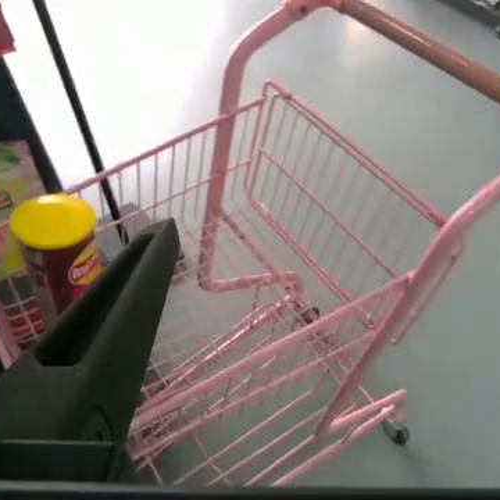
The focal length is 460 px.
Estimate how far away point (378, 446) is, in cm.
108.6
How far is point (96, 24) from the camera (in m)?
2.218
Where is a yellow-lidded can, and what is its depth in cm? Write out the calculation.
Location: (54, 220)
Edge pixels: (27, 267), (94, 244)
Apparent size = √((94 − 27)² + (267 − 244)²) = 71 px
True size ≈ 6.2 cm
Depth = focal length × true size ÷ apparent size = 460 × 6.2 ÷ 71 = 40.2 cm
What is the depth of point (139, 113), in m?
1.911
